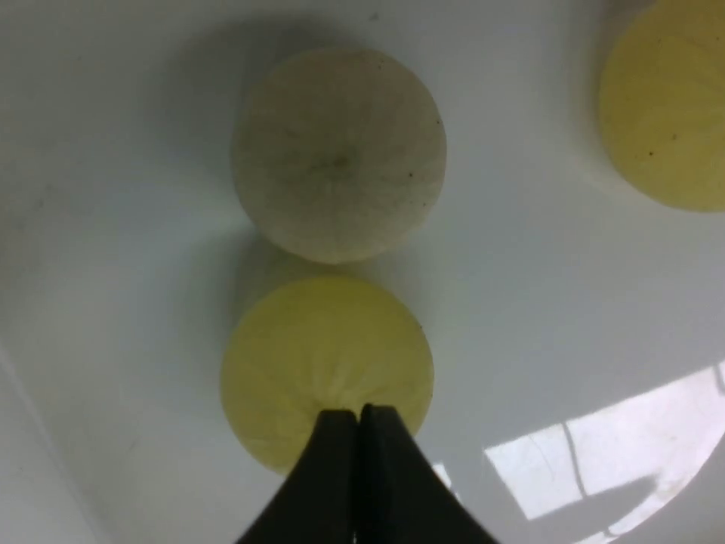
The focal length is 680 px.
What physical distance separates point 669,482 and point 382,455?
0.495ft

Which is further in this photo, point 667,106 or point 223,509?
point 223,509

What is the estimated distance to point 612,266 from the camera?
19.8cm

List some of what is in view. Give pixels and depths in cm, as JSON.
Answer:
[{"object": "pale yellow bun", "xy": [325, 363], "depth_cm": 15.7}, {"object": "off-white bun", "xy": [340, 155], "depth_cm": 15.2}]

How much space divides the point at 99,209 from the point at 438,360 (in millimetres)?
104

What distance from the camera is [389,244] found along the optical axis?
0.524ft

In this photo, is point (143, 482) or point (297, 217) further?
point (143, 482)

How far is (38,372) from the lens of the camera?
0.631ft

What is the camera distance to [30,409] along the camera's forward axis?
19.4 centimetres

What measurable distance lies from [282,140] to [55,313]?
0.087 metres

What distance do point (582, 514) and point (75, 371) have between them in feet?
0.516

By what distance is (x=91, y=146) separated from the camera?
0.180m

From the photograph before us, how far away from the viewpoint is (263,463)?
166 millimetres

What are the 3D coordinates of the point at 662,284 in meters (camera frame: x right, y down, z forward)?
(0.085, 0.004, 0.200)

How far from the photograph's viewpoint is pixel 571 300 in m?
0.198

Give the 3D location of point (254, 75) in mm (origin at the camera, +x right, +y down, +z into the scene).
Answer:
(-29, -52, 181)

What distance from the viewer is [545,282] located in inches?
7.75
